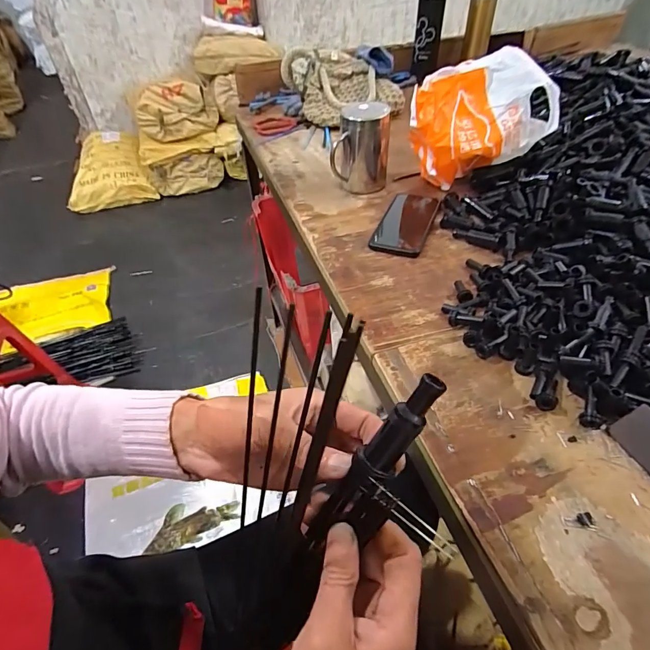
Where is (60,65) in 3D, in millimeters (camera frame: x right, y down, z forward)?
(-1348, -1308, 2126)

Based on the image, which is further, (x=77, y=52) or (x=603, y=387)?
(x=77, y=52)

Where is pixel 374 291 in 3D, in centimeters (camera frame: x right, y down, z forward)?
(6.3, -4.0, 52.8)

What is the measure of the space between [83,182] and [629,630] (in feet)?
8.103

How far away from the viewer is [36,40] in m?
2.156

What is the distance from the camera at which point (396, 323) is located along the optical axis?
0.485 m

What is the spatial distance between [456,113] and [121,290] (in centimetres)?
148.1

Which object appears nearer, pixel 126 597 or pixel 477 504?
pixel 477 504

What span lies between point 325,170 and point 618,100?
1.707 ft

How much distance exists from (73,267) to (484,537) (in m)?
1.966

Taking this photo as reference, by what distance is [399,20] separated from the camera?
2.287 m

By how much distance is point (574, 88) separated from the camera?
31.87 inches

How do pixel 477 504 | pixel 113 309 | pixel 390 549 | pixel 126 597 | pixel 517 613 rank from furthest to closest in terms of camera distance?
1. pixel 113 309
2. pixel 126 597
3. pixel 477 504
4. pixel 517 613
5. pixel 390 549

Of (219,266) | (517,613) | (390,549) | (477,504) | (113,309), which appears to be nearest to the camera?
(390,549)

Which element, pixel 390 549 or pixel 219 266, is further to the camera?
pixel 219 266

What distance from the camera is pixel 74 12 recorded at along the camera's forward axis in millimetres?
1978

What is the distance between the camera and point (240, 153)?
6.882 feet

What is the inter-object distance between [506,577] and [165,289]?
1630 mm

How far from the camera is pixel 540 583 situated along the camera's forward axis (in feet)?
0.934

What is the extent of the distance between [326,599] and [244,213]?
1.992 m

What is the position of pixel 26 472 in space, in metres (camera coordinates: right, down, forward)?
(-0.263, 0.130, 0.338)

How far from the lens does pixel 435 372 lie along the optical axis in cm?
42.9

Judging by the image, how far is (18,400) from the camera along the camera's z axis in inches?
13.50
